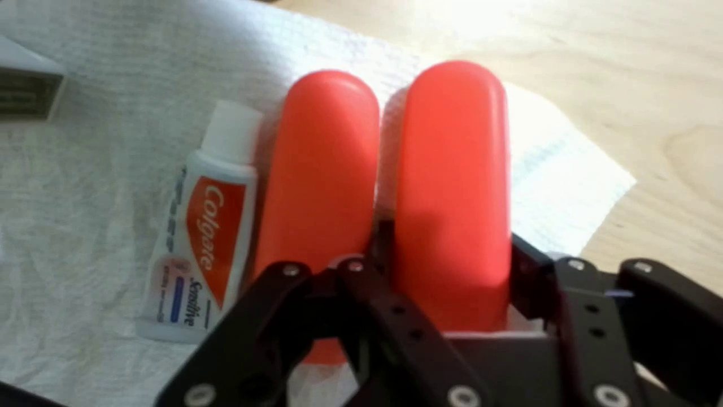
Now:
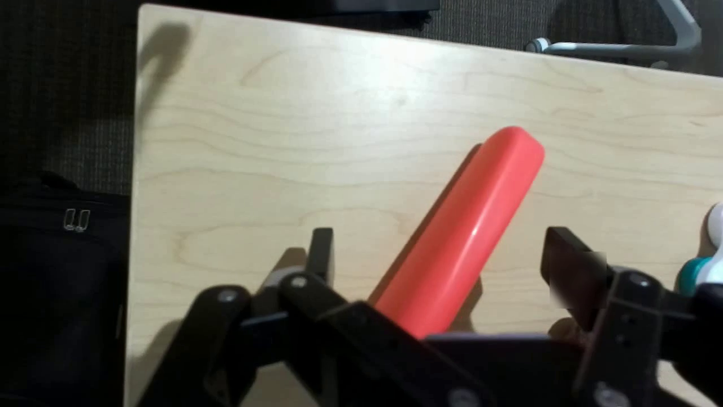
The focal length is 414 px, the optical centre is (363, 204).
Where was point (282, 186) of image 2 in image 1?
out of view
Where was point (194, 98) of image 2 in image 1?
out of view
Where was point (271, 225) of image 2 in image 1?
out of view
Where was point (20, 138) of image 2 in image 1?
out of view
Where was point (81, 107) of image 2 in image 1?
out of view
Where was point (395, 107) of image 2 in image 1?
out of view
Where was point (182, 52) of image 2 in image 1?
out of view
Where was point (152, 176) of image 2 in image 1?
out of view
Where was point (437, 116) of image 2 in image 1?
out of view
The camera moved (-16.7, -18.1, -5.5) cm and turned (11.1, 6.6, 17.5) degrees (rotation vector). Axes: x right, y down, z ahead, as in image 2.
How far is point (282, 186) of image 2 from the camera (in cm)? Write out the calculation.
In image 1: out of view, so can't triangulate
Depth by eye: about 18.2 cm
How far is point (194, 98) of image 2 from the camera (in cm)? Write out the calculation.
In image 1: out of view, so can't triangulate
Depth by eye: about 17.4 cm
